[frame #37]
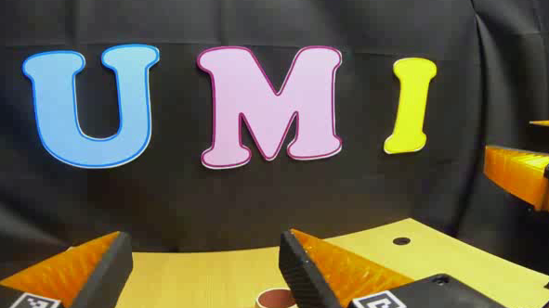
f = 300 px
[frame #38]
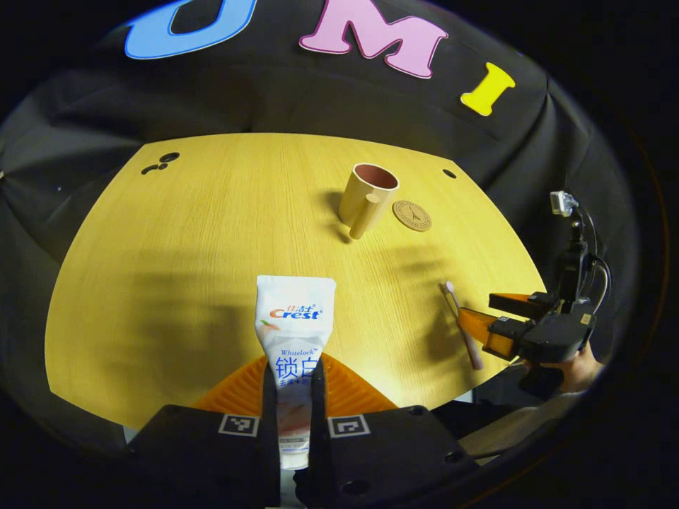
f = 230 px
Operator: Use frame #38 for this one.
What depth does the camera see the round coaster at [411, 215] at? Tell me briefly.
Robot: 0.47 meters.
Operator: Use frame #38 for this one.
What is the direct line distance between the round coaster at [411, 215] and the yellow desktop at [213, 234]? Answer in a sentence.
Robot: That's roughly 0.39 meters.
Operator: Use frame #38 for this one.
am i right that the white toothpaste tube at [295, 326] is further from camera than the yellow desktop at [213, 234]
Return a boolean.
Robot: False
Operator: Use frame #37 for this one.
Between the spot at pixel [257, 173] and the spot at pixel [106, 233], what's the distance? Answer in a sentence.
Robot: The distance is about 0.44 meters.
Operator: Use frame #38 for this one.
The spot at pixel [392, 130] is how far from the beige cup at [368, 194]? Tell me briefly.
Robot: Around 0.46 meters.
